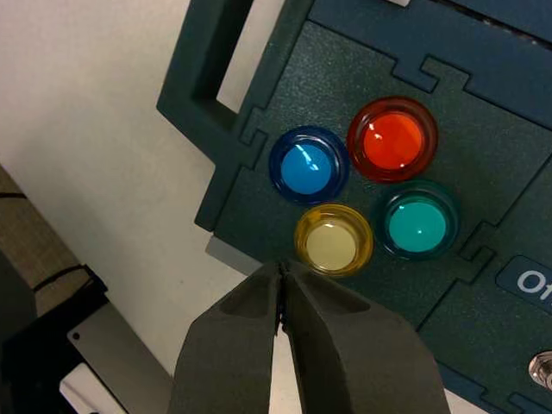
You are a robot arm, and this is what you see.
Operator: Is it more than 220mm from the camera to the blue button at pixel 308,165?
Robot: no
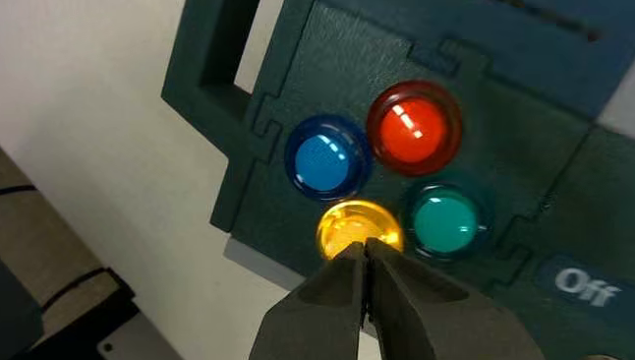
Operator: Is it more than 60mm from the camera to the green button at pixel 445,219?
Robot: yes
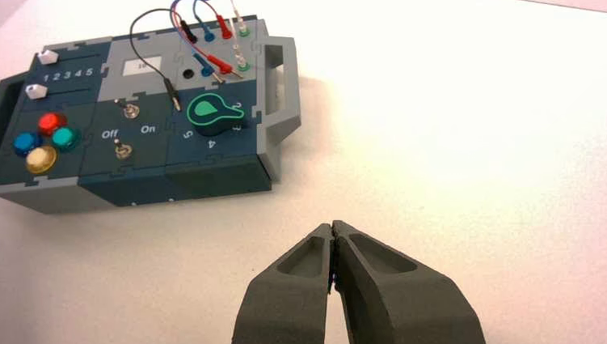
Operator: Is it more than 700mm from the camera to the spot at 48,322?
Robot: no
